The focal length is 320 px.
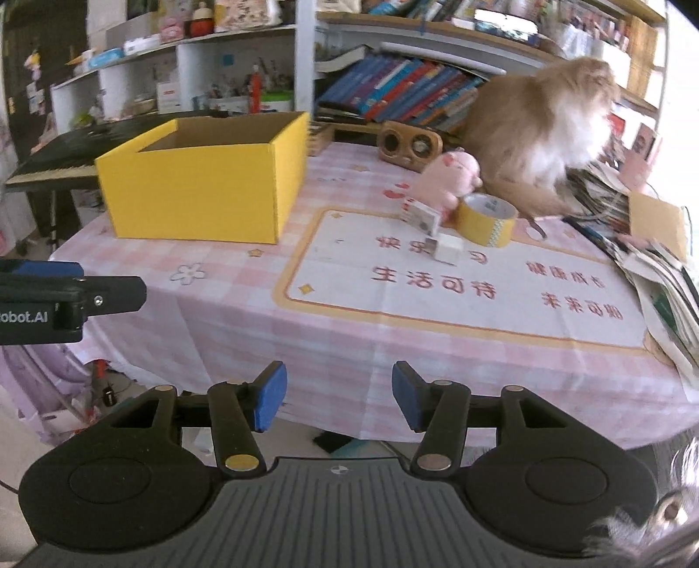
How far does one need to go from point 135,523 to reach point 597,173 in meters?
0.800

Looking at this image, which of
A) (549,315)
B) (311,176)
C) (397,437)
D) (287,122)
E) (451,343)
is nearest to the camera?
(451,343)

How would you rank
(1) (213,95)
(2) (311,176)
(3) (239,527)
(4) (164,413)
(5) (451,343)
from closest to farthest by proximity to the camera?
(3) (239,527) → (4) (164,413) → (5) (451,343) → (2) (311,176) → (1) (213,95)

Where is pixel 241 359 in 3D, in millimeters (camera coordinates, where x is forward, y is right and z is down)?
(324, -99, 72)

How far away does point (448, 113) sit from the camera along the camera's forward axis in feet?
2.275

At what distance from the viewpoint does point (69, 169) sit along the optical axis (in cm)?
62.1

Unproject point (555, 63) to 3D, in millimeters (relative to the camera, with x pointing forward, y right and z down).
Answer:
(385, 399, -415)

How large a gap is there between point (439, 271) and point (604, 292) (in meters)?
0.249

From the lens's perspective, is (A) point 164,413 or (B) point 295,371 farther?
(B) point 295,371

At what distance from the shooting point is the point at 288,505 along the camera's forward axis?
0.147ft

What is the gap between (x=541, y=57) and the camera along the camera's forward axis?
477 millimetres

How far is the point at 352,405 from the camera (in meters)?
0.326

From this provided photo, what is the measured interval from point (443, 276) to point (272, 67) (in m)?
0.883

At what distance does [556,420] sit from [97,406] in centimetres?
122.4

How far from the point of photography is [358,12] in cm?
53.9

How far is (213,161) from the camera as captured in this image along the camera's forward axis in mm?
295

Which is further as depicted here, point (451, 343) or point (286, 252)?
point (286, 252)

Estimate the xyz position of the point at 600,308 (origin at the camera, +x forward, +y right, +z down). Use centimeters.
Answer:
(30.3, 32.3, 2.3)

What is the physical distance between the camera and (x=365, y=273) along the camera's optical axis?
0.329 m

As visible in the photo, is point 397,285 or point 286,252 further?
point 286,252

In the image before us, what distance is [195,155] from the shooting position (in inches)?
11.44

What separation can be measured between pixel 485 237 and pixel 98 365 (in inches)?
45.74

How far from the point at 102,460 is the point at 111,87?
4.323 ft
